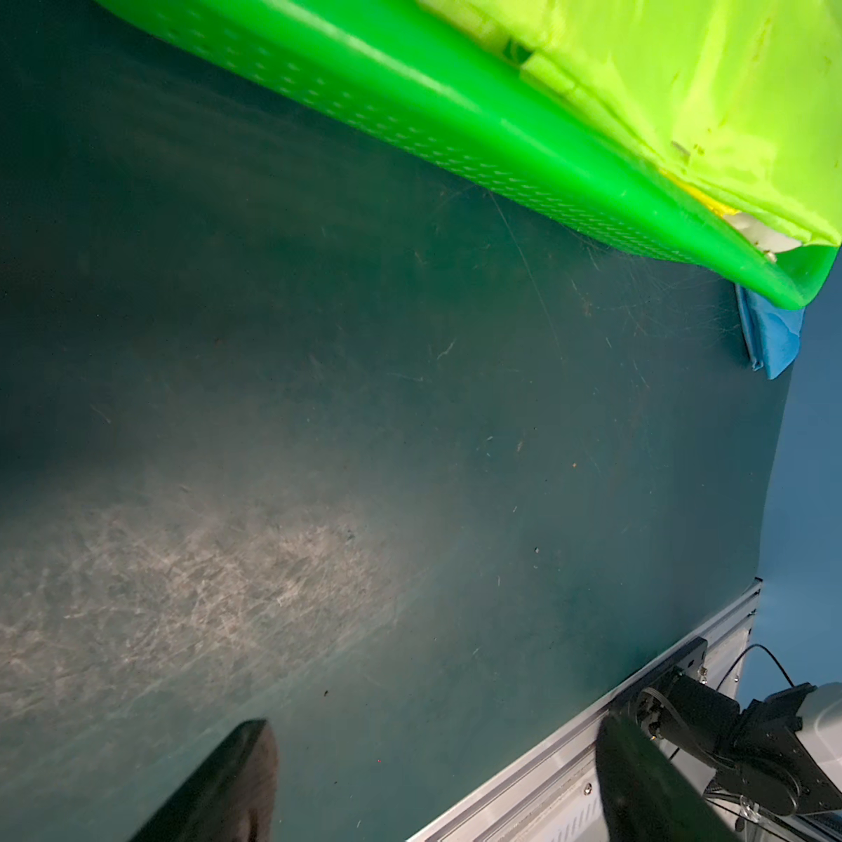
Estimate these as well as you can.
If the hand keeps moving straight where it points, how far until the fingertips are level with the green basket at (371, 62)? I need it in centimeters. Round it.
Looks like 2 cm.
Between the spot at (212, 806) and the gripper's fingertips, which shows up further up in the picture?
The gripper's fingertips are further up in the picture.
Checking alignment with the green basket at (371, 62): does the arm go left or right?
My answer: left.
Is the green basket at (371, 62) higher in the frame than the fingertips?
Yes.
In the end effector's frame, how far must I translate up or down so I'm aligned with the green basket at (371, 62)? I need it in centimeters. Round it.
You'd move 10 cm up.
